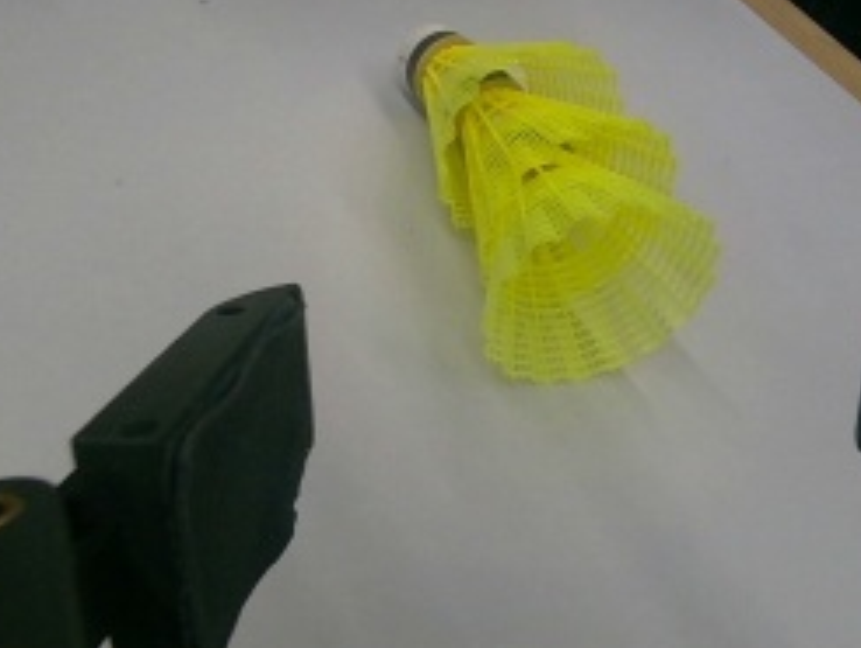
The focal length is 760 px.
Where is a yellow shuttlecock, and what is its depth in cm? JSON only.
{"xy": [554, 166], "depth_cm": 19.9}
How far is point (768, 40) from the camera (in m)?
0.409
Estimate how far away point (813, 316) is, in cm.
27.1
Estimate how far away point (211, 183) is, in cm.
21.7
